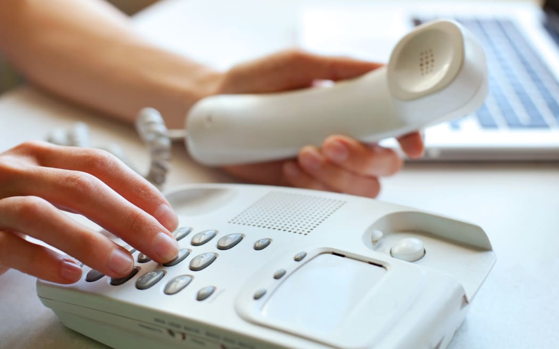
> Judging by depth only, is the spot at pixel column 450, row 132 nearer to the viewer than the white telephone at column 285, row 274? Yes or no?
No
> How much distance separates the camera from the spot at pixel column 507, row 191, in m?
Around 0.52 m
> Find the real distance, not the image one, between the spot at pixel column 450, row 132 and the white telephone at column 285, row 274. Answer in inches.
Around 8 in
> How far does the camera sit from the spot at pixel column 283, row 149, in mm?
Around 520 mm
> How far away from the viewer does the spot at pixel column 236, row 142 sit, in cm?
Around 53 cm
